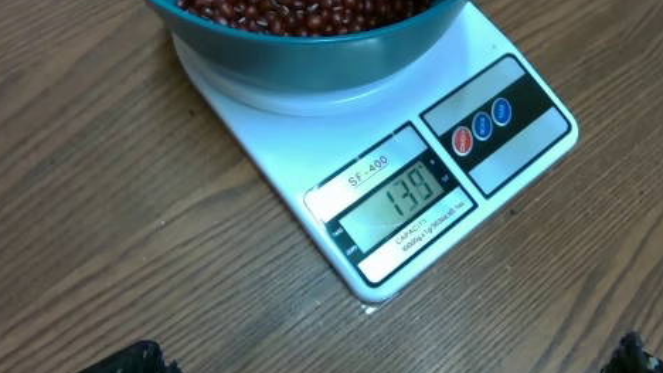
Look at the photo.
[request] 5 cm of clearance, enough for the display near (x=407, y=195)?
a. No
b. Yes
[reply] b.
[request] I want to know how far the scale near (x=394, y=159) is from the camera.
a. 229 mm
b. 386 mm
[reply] a.
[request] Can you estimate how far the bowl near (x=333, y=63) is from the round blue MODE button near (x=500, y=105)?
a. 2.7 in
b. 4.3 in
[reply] b.
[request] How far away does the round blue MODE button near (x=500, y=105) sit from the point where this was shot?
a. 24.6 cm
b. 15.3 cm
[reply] a.
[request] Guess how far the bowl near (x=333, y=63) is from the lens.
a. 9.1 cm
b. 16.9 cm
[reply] b.
